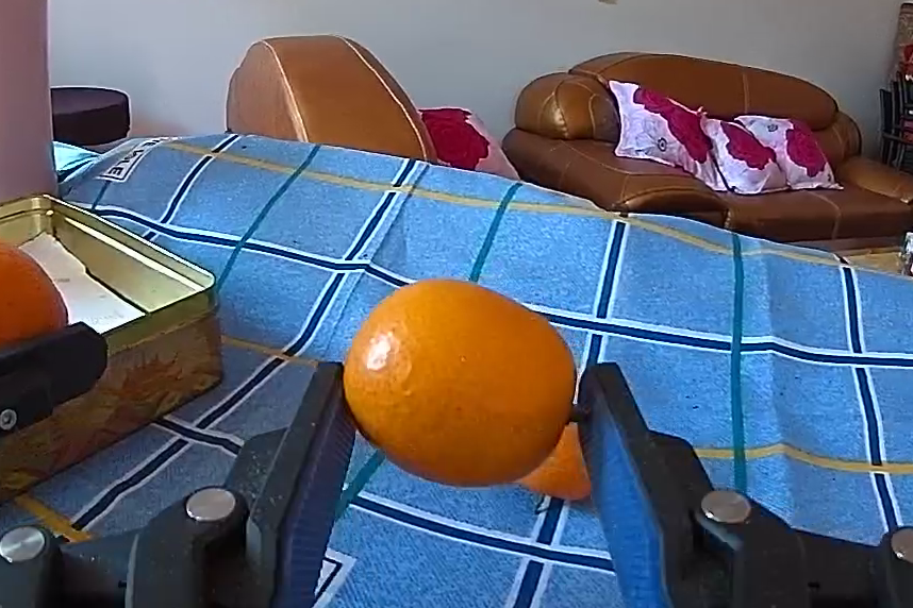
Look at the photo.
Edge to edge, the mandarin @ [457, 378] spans 1.5 inches.
